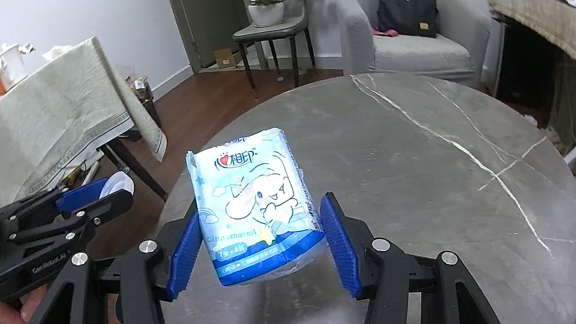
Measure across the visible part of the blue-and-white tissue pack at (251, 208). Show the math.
Physical span ≈ 5.2 cm
Opposite edges: (200, 223), (308, 193)
Apparent span = √((308 - 200)² + (223 - 193)²) = 112 px
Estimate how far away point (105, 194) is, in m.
0.189
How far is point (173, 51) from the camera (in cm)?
219.9
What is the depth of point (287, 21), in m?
1.396
